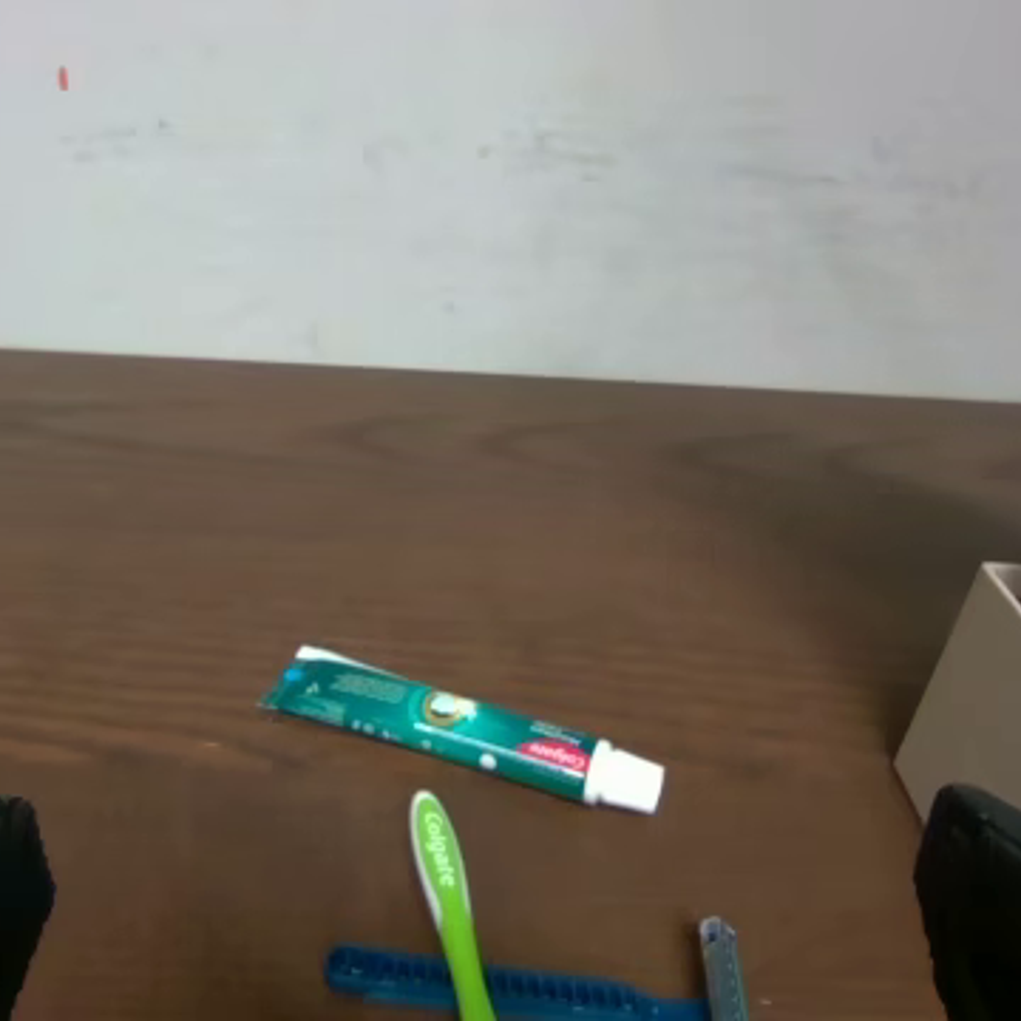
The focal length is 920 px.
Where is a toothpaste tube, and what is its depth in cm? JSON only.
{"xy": [336, 693], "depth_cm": 33.4}
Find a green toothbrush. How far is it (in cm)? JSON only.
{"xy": [432, 826], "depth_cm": 28.0}
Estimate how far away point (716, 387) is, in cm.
62.7
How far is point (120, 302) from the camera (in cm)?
58.6
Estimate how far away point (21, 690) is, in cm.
33.8
